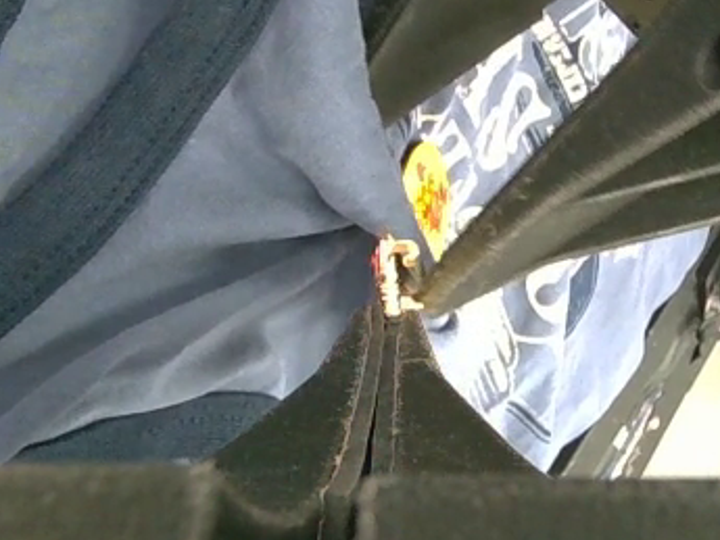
In the depth comparison of point column 140, row 40 and point column 422, row 470, the closer one is point column 422, row 470.
The camera is separated from point column 353, row 436 by 89mm.
In the depth comparison of point column 103, row 488 and point column 42, row 140, the closer one is point column 103, row 488.
Seen from the camera, point column 322, row 167 lies at a depth of 165mm.
The depth of point column 353, row 411 is 97mm.
A string stretched from point column 353, row 436 to point column 140, row 40 would measure 96mm.
